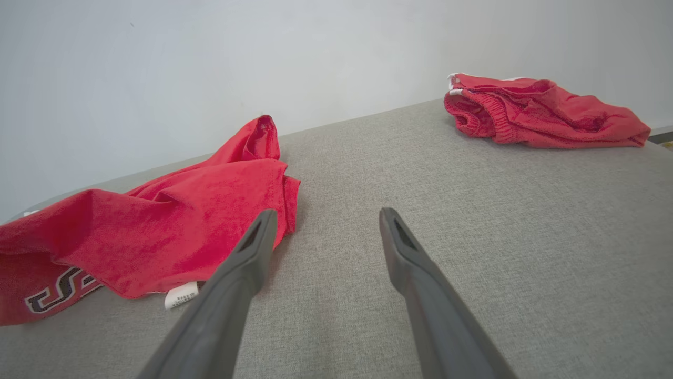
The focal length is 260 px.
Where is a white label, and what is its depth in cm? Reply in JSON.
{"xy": [183, 292], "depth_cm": 19.6}
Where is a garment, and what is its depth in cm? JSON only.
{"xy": [141, 241], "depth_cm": 23.0}
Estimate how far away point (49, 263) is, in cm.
20.5
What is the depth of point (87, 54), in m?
0.52
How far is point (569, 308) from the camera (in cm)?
14.5
